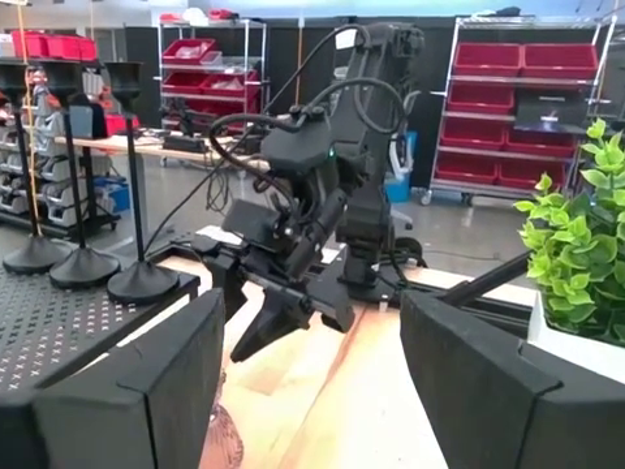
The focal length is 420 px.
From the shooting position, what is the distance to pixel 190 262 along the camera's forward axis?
2.608 feet

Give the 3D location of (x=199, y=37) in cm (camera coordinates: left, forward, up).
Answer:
(137.5, 502.3, 239.7)

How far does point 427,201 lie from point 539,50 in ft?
5.674

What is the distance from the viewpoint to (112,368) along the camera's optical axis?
0.064m

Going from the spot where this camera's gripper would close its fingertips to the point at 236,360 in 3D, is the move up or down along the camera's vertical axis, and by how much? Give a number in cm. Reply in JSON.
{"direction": "down", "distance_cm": 9.5}

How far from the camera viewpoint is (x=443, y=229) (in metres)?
3.752

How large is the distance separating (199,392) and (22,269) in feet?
1.417

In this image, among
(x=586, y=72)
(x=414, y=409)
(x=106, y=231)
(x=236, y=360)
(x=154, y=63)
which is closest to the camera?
(x=236, y=360)

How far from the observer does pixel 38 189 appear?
9.268 ft

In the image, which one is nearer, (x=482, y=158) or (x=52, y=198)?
(x=52, y=198)

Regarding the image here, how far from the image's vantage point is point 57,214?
9.497 feet

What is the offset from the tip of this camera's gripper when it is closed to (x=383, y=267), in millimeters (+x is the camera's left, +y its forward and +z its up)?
(-123, 651, -39)

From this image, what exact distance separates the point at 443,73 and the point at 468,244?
6.432 feet

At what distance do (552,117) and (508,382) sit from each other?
4789 millimetres

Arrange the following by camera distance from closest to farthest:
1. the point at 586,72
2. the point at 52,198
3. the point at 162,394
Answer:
the point at 162,394, the point at 52,198, the point at 586,72

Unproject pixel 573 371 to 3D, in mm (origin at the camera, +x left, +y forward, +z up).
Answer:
(-40, 67, -21)

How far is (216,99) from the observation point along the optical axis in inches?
200.27

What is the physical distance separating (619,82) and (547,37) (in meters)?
0.749

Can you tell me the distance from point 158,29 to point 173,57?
13.90 inches

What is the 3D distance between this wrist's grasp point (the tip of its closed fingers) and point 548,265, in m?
0.188

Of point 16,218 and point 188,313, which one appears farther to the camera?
point 16,218

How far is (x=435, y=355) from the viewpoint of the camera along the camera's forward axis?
0.088m

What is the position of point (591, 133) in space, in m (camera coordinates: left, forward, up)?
(-0.149, 0.238, 0.054)

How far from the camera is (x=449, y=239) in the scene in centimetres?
354.3

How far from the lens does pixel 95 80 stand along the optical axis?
114.03 inches

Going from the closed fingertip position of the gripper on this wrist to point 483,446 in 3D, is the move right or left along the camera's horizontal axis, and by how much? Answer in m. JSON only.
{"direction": "right", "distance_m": 0.028}

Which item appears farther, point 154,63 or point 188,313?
point 154,63
